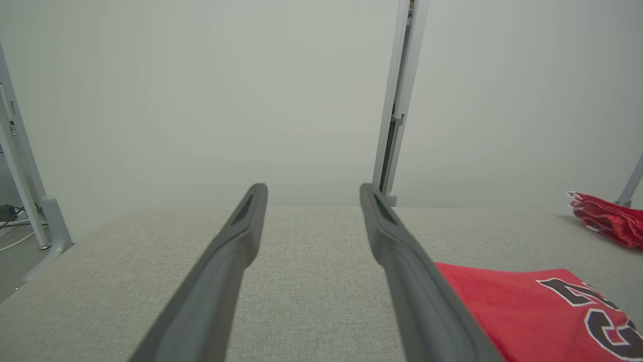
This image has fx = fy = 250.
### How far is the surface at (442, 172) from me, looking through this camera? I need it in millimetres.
It's 840 millimetres away.

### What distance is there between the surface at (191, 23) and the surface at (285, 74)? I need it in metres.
They're about 0.255 metres apart.

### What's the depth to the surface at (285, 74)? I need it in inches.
About 26.2 inches.

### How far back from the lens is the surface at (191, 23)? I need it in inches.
23.4 inches, roughly.

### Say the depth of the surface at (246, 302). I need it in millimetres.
The depth is 258 millimetres.

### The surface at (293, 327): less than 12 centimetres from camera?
No.

